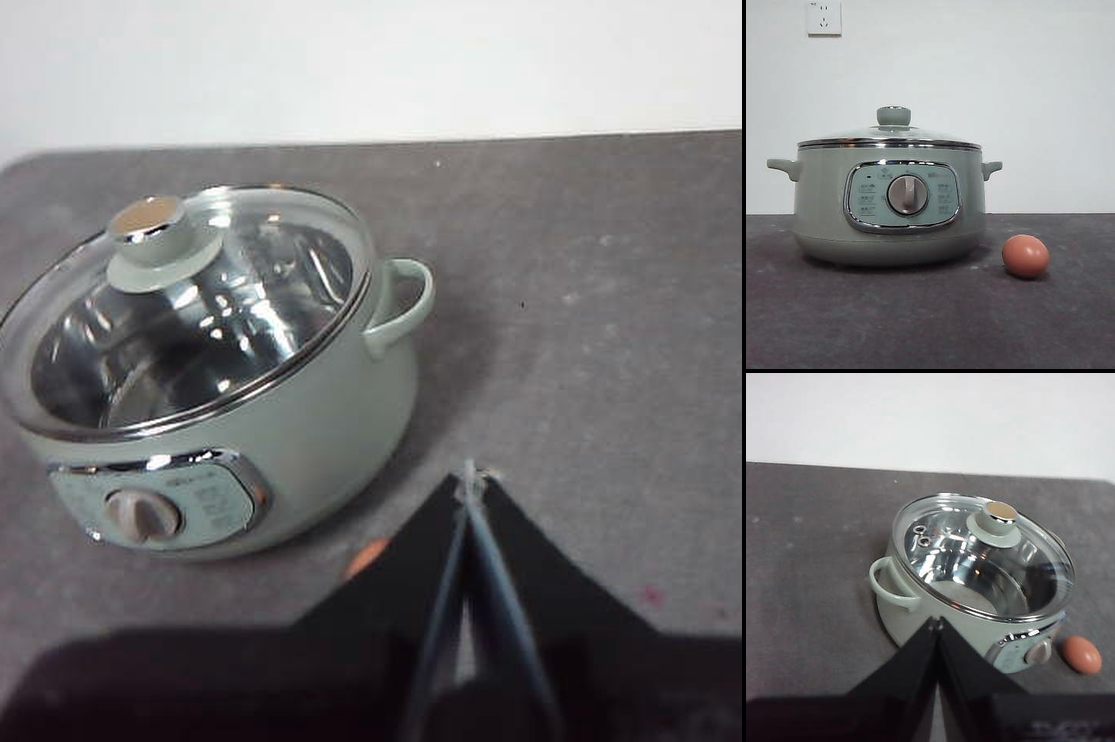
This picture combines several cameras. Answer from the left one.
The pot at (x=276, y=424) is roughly 0.220 meters across.
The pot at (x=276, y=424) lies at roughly 0.396 meters from the camera.
